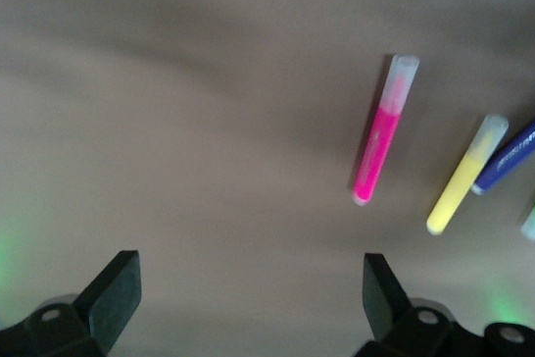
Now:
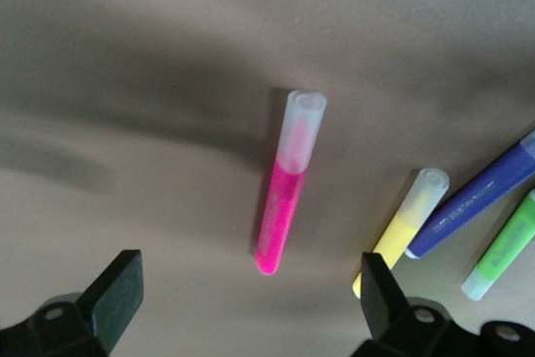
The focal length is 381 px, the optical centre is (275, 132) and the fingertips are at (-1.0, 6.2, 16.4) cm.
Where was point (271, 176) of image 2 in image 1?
[375, 118]
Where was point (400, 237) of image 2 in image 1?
[468, 172]
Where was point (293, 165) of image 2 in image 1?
[392, 108]
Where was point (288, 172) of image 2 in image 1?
[388, 113]
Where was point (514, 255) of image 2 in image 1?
out of view
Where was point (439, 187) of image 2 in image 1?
[501, 128]
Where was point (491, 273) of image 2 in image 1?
out of view
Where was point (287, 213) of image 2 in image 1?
[384, 148]
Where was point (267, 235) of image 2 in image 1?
[366, 167]
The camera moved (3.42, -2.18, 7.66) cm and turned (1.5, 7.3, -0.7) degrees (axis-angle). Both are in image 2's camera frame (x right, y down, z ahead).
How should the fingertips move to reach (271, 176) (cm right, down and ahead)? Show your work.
Same point in image 1: (375, 118)
Lens distortion: small
Corrected for the turn = (375, 118) rotated by (-1.5, -7.3, 0.7) degrees = (325, 129)
Parallax in x = 325 - 271 = 54 px
Pixels from centre = 325 - 275 = 50 px
Depth = (focal length * move right - pixels from centre * move ahead) / parallax = (381 * 3.42 - 50 * 7.66) / 54 = (1303.02 - 383) / 54 = 920.02 / 54 = 17.0 cm
Right of the camera = (x - centre x) * depth / focal length = (271 - 275) * 17.0 / 381 = -0.2 cm
Down from the camera = (y - centre y) * depth / focal length = (176 - 132) * 17.0 / 381 = 2.0 cm
From the fingertips = (right, down, depth) - fingertips = (-0.2, 2.0, 17.0) - (-1.0, 6.2, 16.4) = (0.8, -4.2, 0.6) cm
Is that point where the fingertips would close? no
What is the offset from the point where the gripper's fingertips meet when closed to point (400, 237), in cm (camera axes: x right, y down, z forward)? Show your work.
Same point in image 1: (468, 172)
Lens distortion: small
Corrected for the turn = (468, 172) rotated by (-1.5, -7.3, 0.7) degrees = (410, 182)
Parallax in y = 182 - 237 = -55 px
Pixels from centre = 182 - 132 = 50 px
Depth = (focal length * move down - pixels from centre * move ahead) / parallax = (381 * (-2.18) - 50 * 7.66) / (-55) = (-830.58 - 383) / (-55) = -1213.58 / (-55) = 22.1 cm
Right of the camera = (x - centre x) * depth / focal length = (400 - 275) * 22.1 / 381 = 7.3 cm
Down from the camera = (y - centre y) * depth / focal length = (237 - 132) * 22.1 / 381 = 6.1 cm
From the fingertips = (right, down, depth) - fingertips = (7.3, 6.1, 22.1) - (-1.0, 6.2, 16.4) = (8.3, -0.1, 5.7) cm
Is that point where the fingertips would close? no
